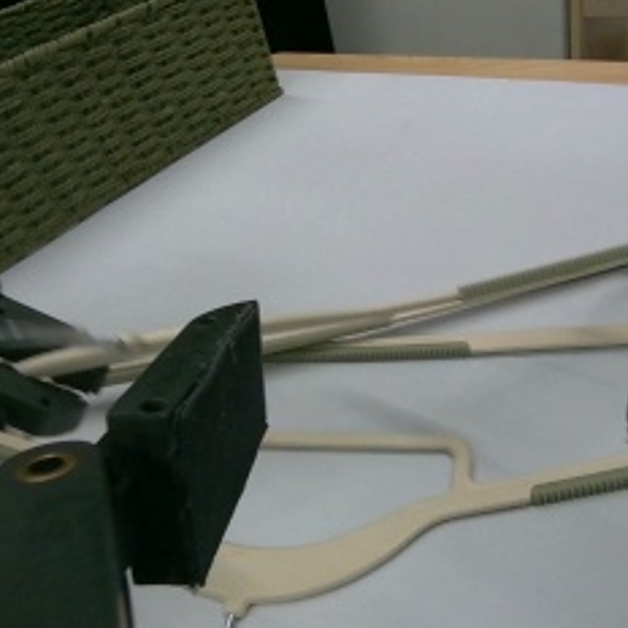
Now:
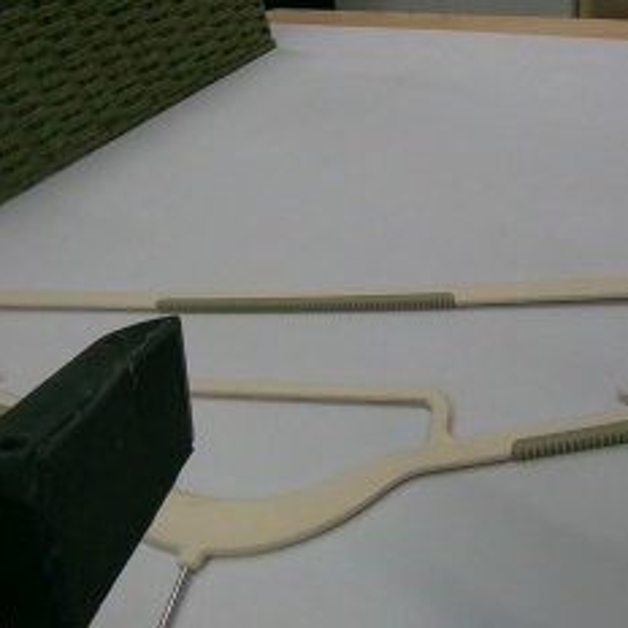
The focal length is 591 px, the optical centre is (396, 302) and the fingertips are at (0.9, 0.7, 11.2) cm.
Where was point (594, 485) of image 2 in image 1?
[608, 528]
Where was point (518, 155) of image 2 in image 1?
[522, 203]
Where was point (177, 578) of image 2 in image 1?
[224, 624]
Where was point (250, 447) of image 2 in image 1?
[287, 497]
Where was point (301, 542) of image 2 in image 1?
[338, 588]
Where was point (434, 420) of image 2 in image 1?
[456, 467]
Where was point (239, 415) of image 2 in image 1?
[275, 464]
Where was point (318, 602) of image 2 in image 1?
out of view
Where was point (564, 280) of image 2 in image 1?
[572, 327]
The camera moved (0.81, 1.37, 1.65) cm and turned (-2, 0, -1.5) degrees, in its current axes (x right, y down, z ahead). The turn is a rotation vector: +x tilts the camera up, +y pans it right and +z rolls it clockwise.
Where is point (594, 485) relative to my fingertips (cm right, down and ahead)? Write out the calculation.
Same point in image 1: (608, 528)
Lens distortion: small
Corrected for the turn = (608, 528) rotated by (2, 0, 1.5) degrees = (600, 510)
Disparity in y = 510 - 485 = 25 px
Pixels from centre = 510 - 302 = 208 px
Depth = (focal length * move down - pixels from centre * move ahead) / disparity = (591 * 1.37 - 208 * 1.65) / 25 = (809.67 - 343.2) / 25 = 466.47 / 25 = 18.7 cm
Right of the camera = (x - centre x) * depth / focal length = (594 - 396) * 18.7 / 591 = 6.3 cm
Down from the camera = (y - centre y) * depth / focal length = (485 - 302) * 18.7 / 591 = 5.8 cm
From the fingertips = (right, down, depth) - fingertips = (6.3, 5.8, 18.7) - (0.9, 0.7, 11.2) = (5.4, 5.1, 7.5) cm
Between the fingers? no
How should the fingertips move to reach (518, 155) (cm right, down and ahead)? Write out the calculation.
Same point in image 1: (522, 203)
Lens distortion: small
Corrected for the turn = (522, 203) rotated by (2, 0, 1.5) degrees = (526, 185)
Disparity in y = 185 - 155 = 30 px
Pixels from centre = 185 - 302 = -117 px
Depth = (focal length * move down - pixels from centre * move ahead) / disparity = (591 * 1.37 - (-117) * 1.65) / 30 = (809.67 - (-193.05)) / 30 = 1002.72 / 30 = 33.4 cm
Right of the camera = (x - centre x) * depth / focal length = (518 - 396) * 33.4 / 591 = 6.9 cm
Down from the camera = (y - centre y) * depth / focal length = (155 - 302) * 33.4 / 591 = -8.3 cm
From the fingertips = (right, down, depth) - fingertips = (6.9, -8.3, 33.4) - (0.9, 0.7, 11.2) = (6.0, -9.0, 22.2) cm
Between the fingers? no
